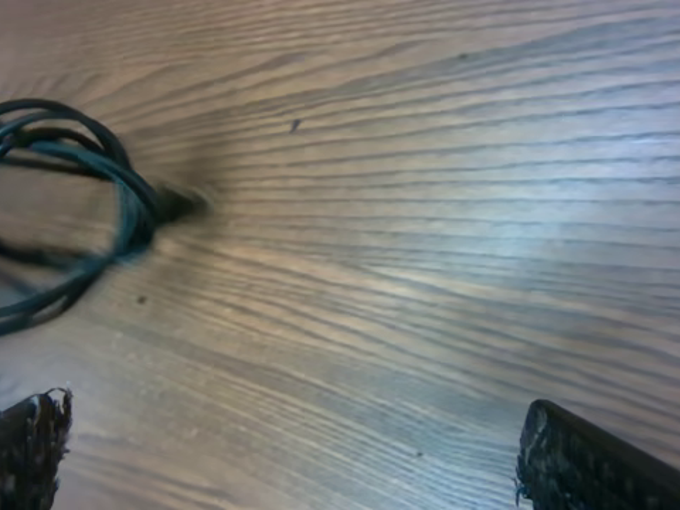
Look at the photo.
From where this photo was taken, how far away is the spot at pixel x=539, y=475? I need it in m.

0.094

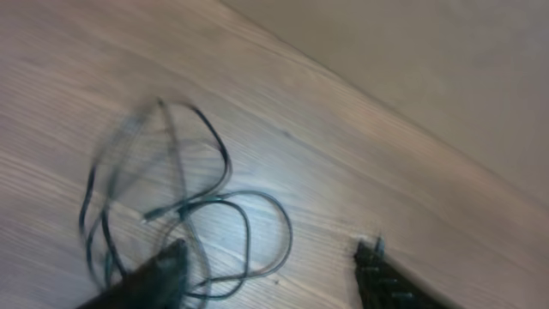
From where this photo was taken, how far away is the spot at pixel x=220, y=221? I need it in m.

0.410

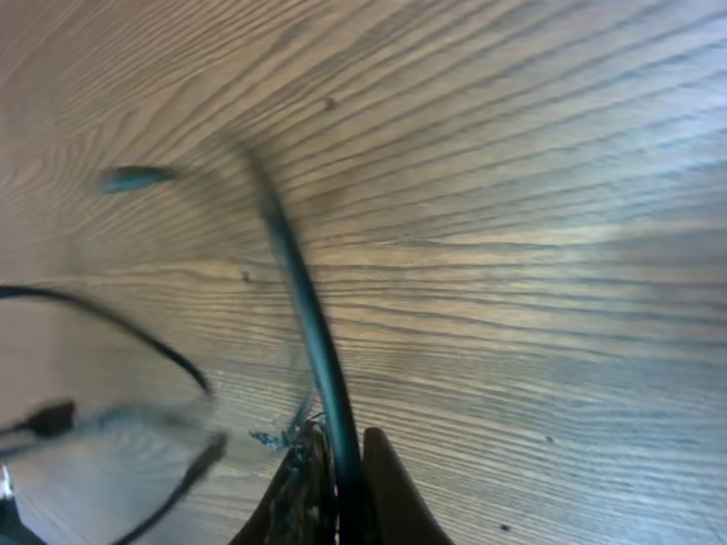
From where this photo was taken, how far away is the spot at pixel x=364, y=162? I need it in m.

0.246

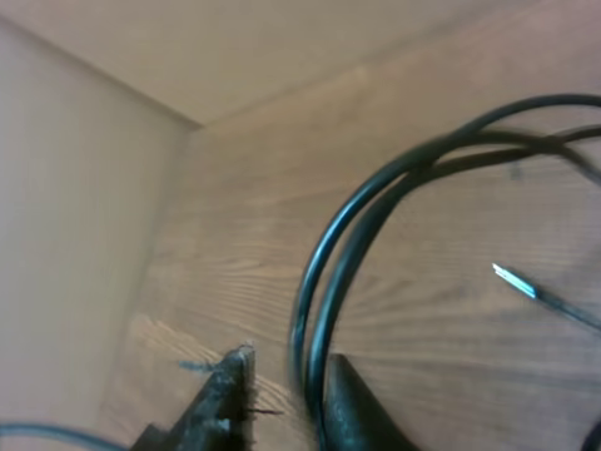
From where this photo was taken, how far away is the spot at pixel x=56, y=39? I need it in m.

0.624

